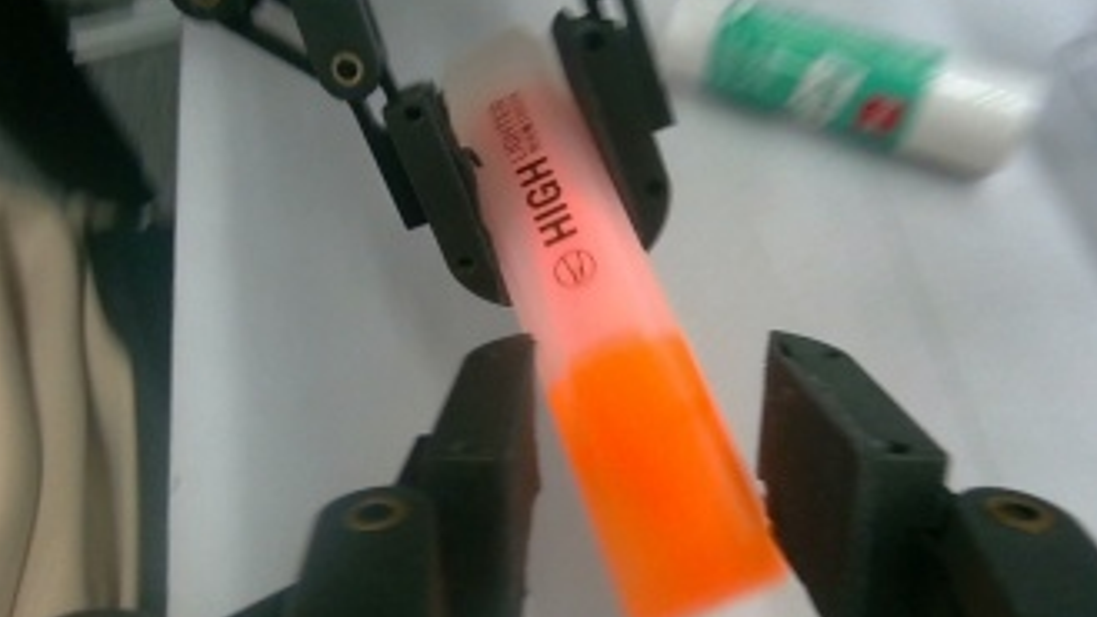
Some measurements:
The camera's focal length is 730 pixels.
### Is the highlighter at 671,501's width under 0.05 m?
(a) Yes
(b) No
a

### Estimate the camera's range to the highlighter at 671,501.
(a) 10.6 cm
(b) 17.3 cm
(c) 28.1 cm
a

